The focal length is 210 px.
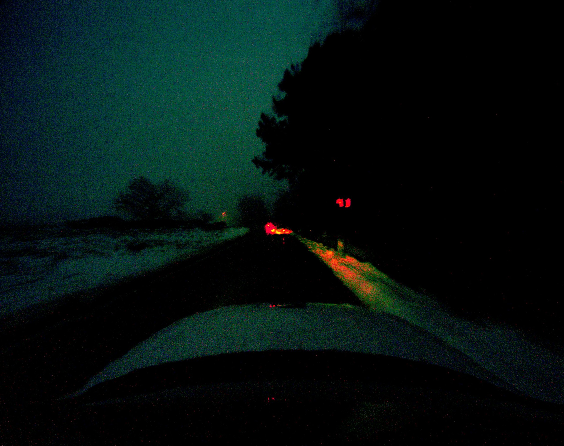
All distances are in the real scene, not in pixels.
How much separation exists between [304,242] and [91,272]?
40.8 ft

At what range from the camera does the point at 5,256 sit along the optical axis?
27.5ft

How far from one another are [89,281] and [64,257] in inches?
178

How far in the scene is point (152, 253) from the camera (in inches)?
389

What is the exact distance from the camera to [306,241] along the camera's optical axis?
51.8ft

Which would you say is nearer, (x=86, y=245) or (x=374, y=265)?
(x=374, y=265)

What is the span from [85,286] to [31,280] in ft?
6.07

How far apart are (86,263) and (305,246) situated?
10.3 metres

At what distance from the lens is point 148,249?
10470 mm

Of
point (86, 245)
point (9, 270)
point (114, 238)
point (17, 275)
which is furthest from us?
point (114, 238)

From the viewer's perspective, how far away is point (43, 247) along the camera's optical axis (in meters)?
12.1

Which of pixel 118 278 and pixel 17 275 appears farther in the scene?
pixel 17 275

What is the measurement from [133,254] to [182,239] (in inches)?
357

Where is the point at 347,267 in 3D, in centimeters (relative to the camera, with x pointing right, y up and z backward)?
(191, -142, -658)

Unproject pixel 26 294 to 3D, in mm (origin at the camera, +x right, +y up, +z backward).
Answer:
(-5549, -1540, -4522)

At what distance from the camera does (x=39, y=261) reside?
7.79 m

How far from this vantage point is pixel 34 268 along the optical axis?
6.80 metres

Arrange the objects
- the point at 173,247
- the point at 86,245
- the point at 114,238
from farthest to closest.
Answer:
the point at 114,238 → the point at 86,245 → the point at 173,247

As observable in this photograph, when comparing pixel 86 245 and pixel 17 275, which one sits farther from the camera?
pixel 86 245

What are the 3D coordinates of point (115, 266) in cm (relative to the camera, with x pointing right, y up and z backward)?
(-577, -150, -715)

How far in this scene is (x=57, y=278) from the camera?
5.62 meters

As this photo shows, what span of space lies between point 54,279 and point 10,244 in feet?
47.0

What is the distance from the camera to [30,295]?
4558mm
